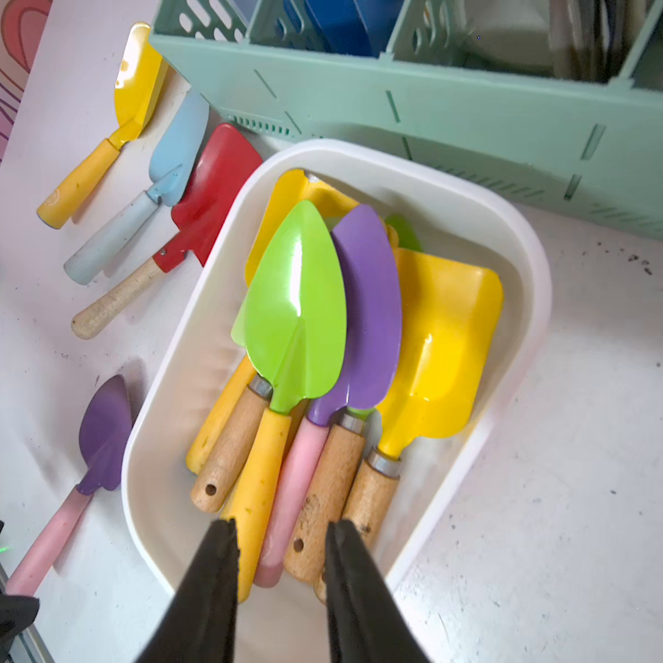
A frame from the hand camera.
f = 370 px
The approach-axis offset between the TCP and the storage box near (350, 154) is 14 cm.
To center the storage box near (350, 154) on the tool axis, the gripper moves 3 cm to the right and 8 cm up.
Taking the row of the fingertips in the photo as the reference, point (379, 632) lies below it.
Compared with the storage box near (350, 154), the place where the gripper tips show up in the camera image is lower.
